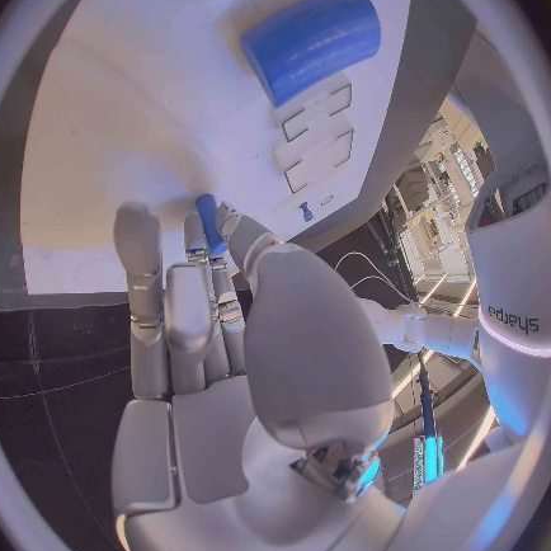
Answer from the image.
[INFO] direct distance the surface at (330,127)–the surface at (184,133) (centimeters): 10.6
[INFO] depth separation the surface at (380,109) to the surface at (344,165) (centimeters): 6.8
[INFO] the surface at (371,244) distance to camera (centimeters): 75.3
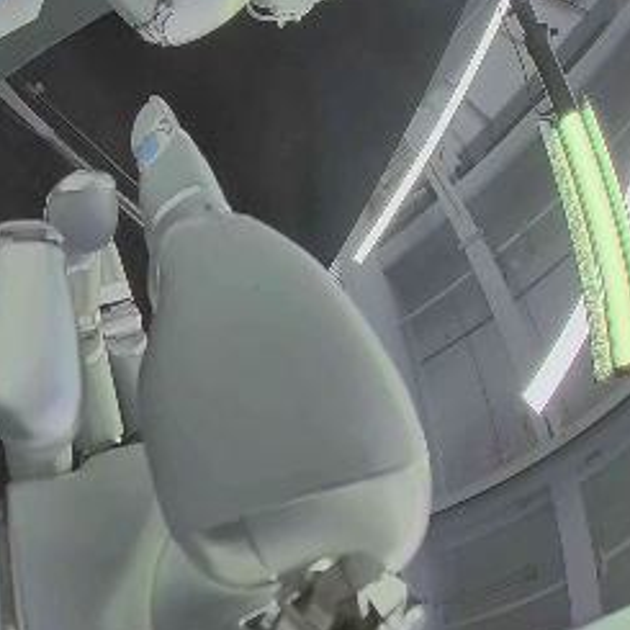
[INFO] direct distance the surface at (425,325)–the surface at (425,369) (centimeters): 30.1
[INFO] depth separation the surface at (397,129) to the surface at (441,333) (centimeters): 167.9
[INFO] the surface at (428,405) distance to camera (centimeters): 263.6
